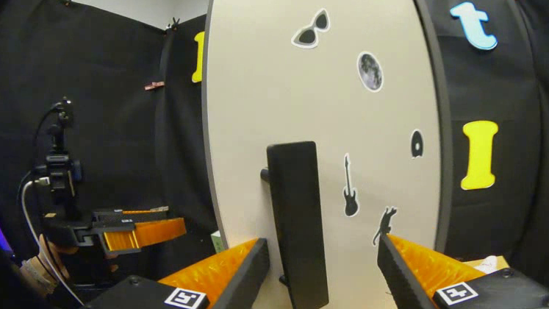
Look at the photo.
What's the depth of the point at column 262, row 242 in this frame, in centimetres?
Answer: around 14.1 centimetres
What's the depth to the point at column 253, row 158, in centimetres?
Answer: around 14.2 centimetres
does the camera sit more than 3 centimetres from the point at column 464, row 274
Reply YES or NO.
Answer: YES
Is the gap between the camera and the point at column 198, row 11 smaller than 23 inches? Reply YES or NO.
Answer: NO
